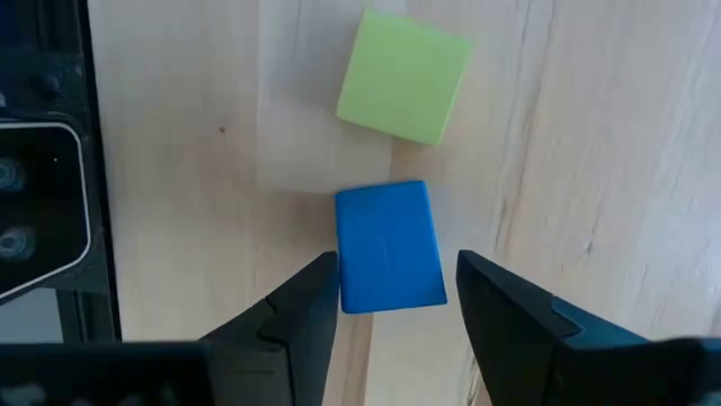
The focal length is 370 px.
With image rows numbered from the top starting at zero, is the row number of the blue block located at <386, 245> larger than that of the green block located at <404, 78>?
yes
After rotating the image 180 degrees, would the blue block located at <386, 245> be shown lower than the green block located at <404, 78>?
no
